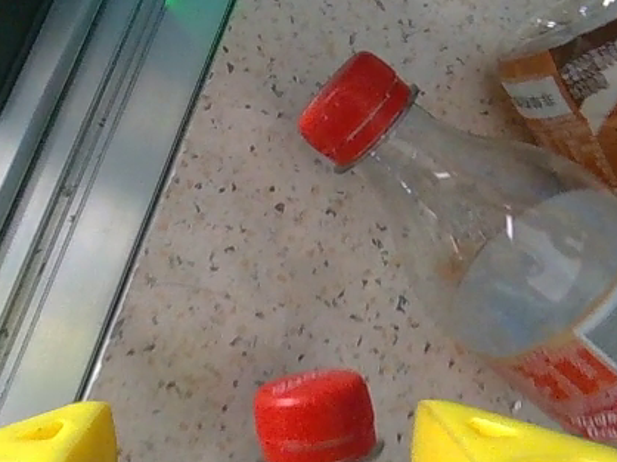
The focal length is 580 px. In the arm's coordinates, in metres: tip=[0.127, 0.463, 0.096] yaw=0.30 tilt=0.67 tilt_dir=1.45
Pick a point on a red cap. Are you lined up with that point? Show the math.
Red cap: pixel (313, 415)
Spot straight below the gripper: (175, 370)
Error right in the picture ≈ 0.025 m
Error up in the picture ≈ -0.006 m
Picture right, in the arm's axes = (cos(yaw), sin(yaw)) = (cos(0.30), sin(0.30)) = (0.955, 0.296)
Picture up, in the arm's axes = (-sin(yaw), cos(yaw)) = (-0.296, 0.955)
Move = error right × picture right + error up × picture up = 0.025 × (0.955, 0.296) + (-0.006) × (-0.296, 0.955) = (0.026, 0.002) m
Target = tip + move = (0.127, 0.463) + (0.026, 0.002) = (0.153, 0.465) m
Length of the move = √(0.026² + 0.002²) = 0.026 m
Lined up (within 0.02 m)? 0.026 ≥ 0.02, so no
